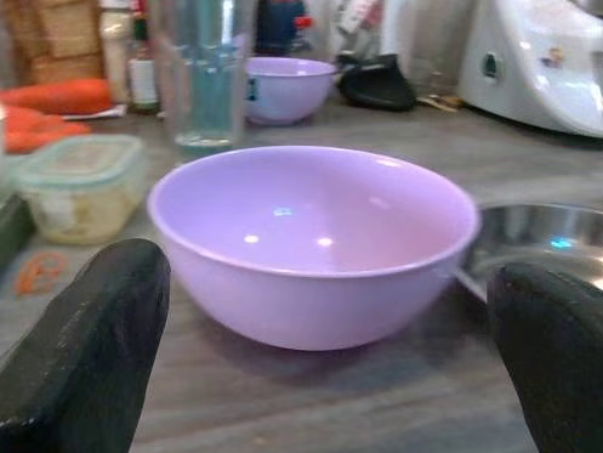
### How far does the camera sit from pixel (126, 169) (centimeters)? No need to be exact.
31 cm

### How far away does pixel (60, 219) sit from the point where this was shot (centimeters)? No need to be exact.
28 cm

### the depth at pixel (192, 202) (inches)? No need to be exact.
9 in

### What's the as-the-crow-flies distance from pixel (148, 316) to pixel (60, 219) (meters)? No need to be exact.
0.23 m

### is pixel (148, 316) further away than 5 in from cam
Nope

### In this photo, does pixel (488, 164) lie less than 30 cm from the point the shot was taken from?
Nope

